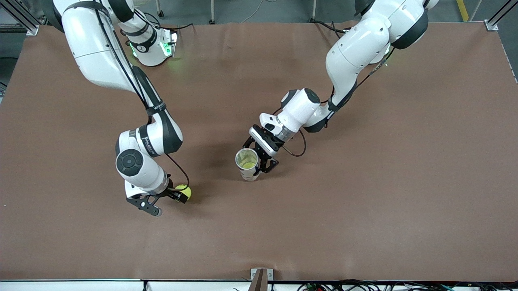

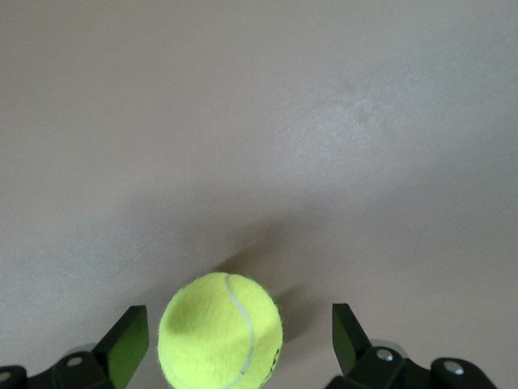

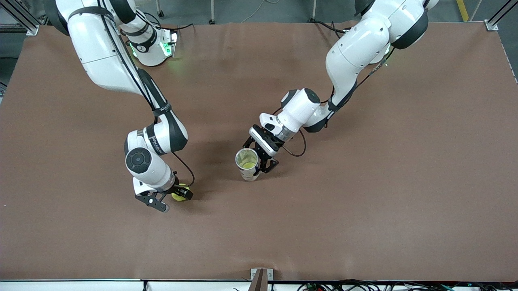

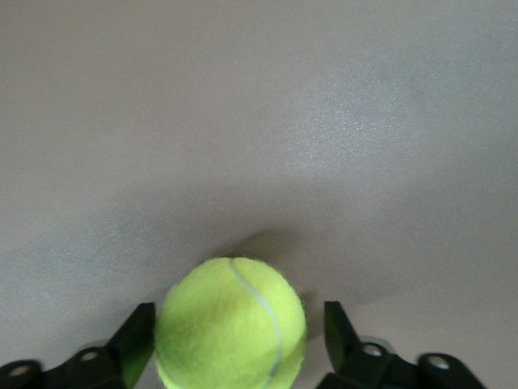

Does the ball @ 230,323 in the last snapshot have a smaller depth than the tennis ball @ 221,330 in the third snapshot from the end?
yes
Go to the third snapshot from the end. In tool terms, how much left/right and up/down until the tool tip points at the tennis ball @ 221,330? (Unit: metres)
left by 0.009 meters, down by 0.005 meters
